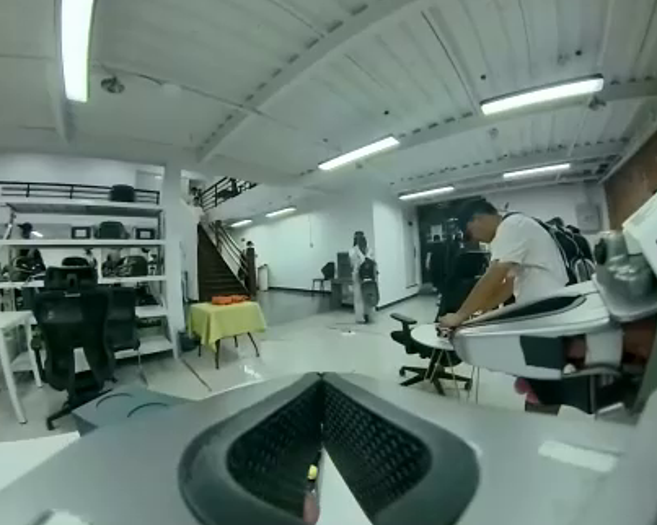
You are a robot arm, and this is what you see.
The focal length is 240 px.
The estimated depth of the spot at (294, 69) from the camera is 181.1 cm.
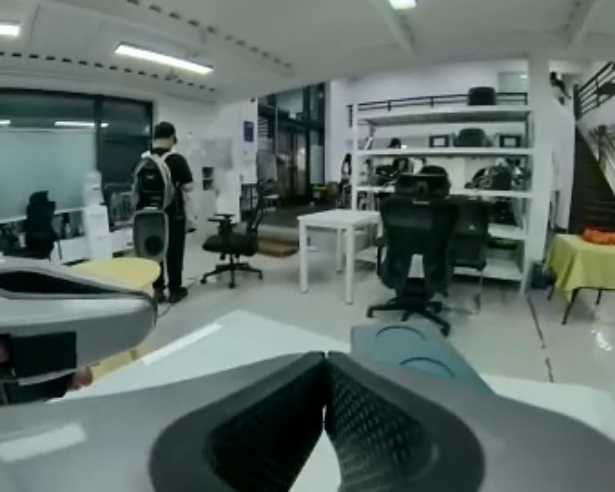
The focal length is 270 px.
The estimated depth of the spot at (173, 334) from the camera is 201.1 cm.
